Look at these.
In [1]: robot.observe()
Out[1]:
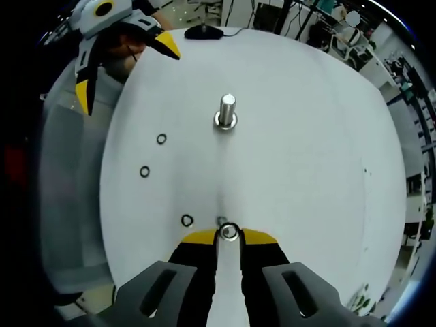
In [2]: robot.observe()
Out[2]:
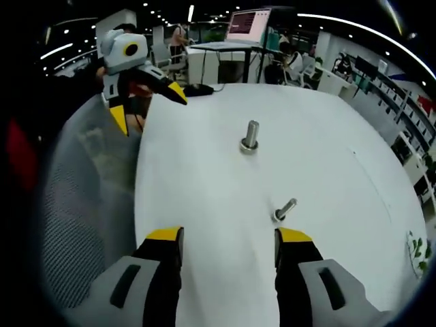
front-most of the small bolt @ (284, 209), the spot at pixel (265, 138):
The small bolt @ (284, 209).
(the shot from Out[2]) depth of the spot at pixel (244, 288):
13.6 cm.
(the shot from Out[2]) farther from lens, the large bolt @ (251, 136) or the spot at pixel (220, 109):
The spot at pixel (220, 109).
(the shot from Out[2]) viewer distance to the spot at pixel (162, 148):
28.7 cm.
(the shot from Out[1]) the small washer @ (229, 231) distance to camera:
12.2 cm.
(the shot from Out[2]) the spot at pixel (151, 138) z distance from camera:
30.9 cm.
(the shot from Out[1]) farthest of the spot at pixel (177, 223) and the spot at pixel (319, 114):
The spot at pixel (319, 114).
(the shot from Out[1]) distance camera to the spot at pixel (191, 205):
19.7 cm.
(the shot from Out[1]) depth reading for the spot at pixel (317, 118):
24.5 cm.
